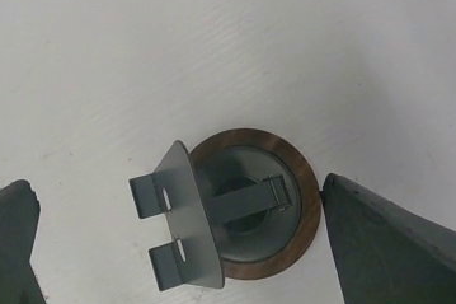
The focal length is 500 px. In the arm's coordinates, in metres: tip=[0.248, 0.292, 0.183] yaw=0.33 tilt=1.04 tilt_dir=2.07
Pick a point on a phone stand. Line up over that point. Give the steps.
Phone stand: at (228, 220)
Going straight down, the gripper lands at: (249, 192)
Gap right in the image ≈ -0.013 m
Gap up in the image ≈ -0.016 m
Image right, in the arm's axes = (cos(yaw), sin(yaw)) = (cos(0.33), sin(0.33)) = (0.946, 0.324)
Image up, in the arm's axes = (-sin(yaw), cos(yaw)) = (-0.324, 0.946)
Move = gap right × image right + gap up × image up = -0.013 × (0.946, 0.324) + (-0.016) × (-0.324, 0.946) = (-0.007, -0.019) m
New position = tip + move = (0.248, 0.292) + (-0.007, -0.019) = (0.241, 0.273) m
Distance to move = √((-0.007)² + (-0.019)²) = 0.02025 m
Lined up to begin with (within 0.02 m)? 0.02025 ≥ 0.02, so no
